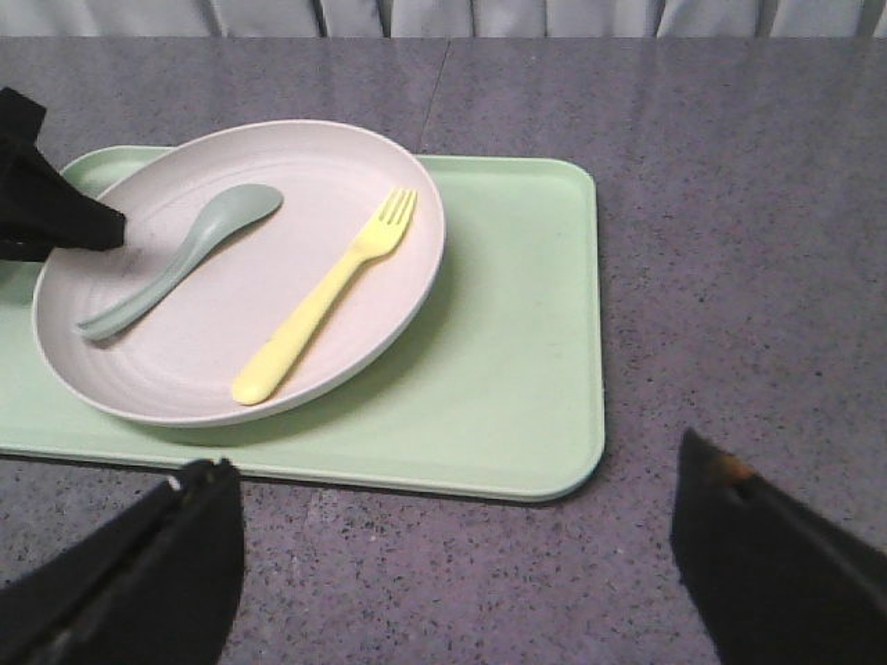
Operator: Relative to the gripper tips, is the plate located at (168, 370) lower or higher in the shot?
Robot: Higher.
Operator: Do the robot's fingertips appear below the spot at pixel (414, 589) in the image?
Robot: No.
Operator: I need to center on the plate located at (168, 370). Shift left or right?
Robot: Left.
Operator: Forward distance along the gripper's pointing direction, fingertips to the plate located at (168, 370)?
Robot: Around 0.231 m.
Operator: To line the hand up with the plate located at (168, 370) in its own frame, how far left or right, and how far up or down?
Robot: Left 0.148 m, down 0.083 m.
